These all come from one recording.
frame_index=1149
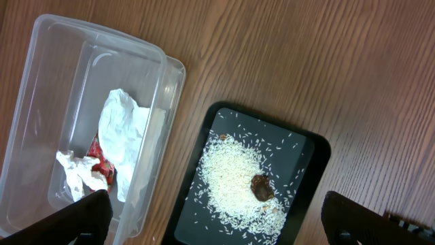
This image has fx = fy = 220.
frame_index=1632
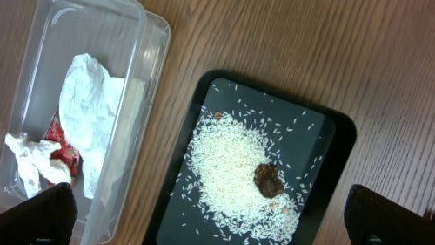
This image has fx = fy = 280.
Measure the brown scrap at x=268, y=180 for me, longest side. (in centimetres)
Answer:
4.4
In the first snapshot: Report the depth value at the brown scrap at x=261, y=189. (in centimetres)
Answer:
35.8
